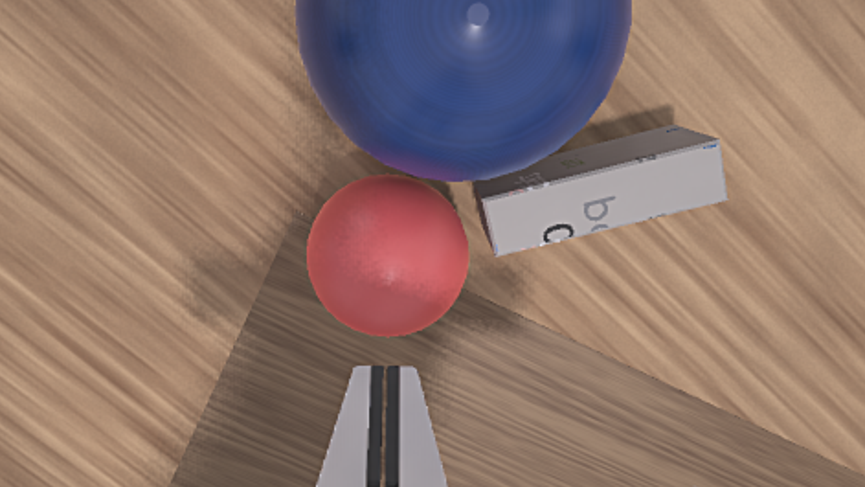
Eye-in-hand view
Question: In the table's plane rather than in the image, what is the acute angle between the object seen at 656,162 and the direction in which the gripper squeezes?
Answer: approximately 16 deg

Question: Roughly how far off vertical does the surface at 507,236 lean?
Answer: approximately 90 deg

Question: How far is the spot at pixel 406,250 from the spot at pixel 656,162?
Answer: approximately 6 cm

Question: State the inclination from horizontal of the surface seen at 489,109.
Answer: approximately 26 deg

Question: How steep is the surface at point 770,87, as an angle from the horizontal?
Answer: approximately 0 deg

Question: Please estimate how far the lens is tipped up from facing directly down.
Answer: approximately 17 deg

